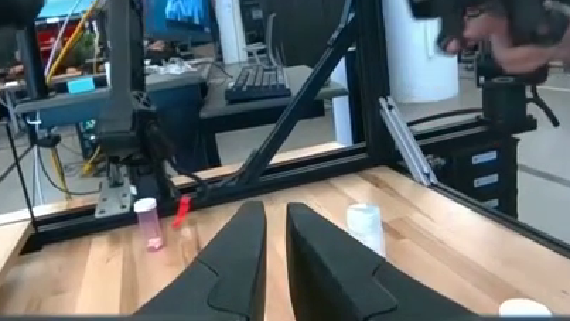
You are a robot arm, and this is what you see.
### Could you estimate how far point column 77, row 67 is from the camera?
1156 mm.

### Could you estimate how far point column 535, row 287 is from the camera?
411 mm.

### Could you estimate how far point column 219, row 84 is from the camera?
1252 mm.

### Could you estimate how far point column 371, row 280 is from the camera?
70 mm.

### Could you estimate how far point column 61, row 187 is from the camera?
1196 mm.

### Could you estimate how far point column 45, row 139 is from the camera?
1123 mm.

